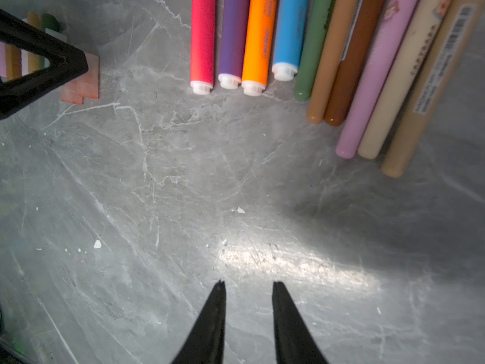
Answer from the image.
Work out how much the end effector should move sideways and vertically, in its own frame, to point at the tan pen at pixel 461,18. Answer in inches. 3.7 in to the right; 4.1 in up
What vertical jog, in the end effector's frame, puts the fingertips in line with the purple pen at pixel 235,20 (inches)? 4.3 in up
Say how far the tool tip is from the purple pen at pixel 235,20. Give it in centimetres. 14.2 cm
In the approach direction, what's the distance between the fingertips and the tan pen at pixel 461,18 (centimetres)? 4.5 cm
